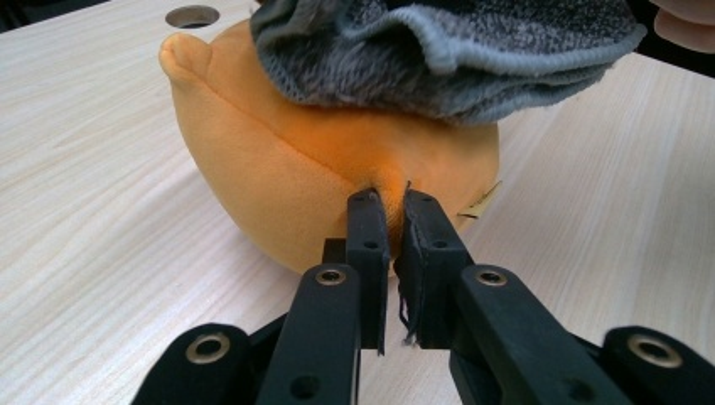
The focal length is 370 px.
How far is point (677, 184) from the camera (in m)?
0.244
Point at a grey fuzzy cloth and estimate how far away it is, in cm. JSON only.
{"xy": [478, 58], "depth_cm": 11.2}
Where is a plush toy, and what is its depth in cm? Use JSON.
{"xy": [290, 149], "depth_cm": 10.5}
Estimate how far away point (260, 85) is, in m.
0.114
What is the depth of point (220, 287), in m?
0.178
